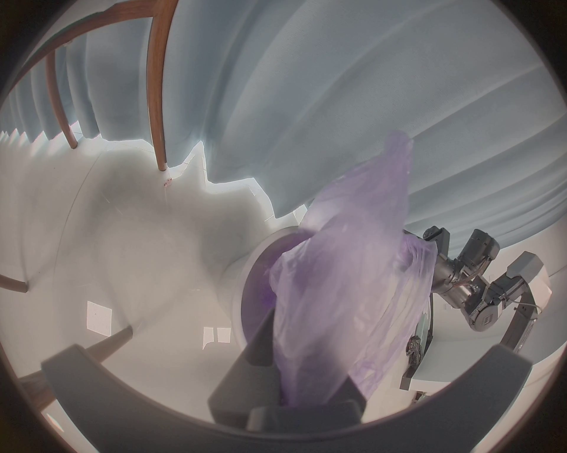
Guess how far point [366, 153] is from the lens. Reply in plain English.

23 cm.

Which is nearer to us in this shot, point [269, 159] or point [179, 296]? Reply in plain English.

Should be point [179, 296].

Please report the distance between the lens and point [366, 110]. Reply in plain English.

It's 19 cm away.

